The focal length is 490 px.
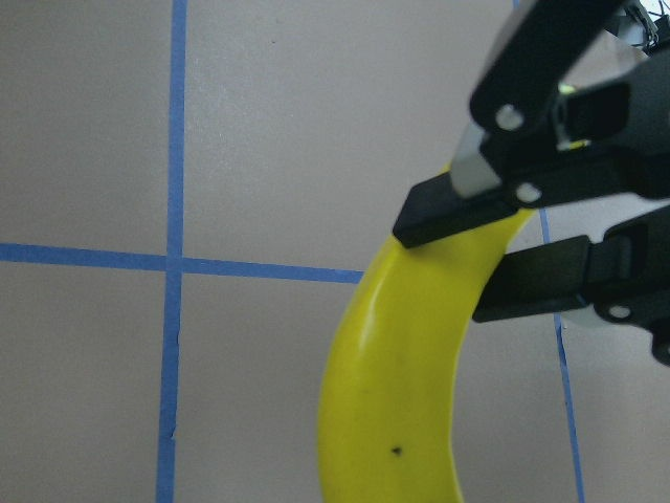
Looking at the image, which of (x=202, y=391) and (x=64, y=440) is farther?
(x=202, y=391)

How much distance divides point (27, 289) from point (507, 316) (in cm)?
24.9

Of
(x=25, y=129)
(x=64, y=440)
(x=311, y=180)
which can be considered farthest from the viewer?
(x=311, y=180)

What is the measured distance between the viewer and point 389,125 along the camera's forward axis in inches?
17.21

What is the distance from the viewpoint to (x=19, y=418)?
25.0 cm

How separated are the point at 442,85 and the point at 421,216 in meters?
0.398

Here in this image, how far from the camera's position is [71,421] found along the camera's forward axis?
0.262 metres

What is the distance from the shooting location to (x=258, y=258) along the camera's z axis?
341mm

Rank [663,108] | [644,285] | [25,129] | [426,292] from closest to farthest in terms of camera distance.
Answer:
[663,108] → [644,285] → [426,292] → [25,129]

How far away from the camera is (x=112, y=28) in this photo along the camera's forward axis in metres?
0.319

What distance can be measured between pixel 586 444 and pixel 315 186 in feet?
1.261

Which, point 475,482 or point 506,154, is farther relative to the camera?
point 475,482

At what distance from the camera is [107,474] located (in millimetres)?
266

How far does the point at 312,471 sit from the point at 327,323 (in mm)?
101

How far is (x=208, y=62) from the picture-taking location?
353 millimetres

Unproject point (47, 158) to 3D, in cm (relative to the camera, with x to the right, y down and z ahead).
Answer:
(-16.8, -5.5, 28.3)

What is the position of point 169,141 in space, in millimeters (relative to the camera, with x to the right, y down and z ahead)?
(-111, -74, 324)

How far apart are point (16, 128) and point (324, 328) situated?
0.756 feet

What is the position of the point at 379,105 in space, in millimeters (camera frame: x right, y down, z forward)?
(40, -133, 436)

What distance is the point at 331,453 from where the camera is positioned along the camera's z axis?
0.128 meters

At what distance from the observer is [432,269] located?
5.72 inches

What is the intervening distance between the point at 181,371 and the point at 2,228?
127 millimetres
